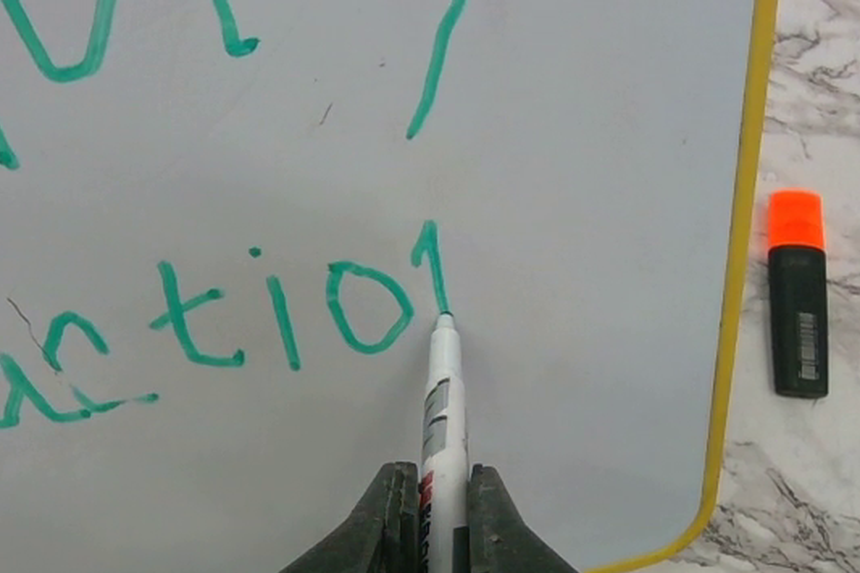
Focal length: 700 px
1. At which pixel can you see a whiteboard, and how far away, in cm?
268,485, 21 cm
2. Locate the orange cap with one point.
796,220
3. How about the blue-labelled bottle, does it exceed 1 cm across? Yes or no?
can't see any blue-labelled bottle
4. Point to the white marker, then give the depth in cm.
439,404, 16 cm
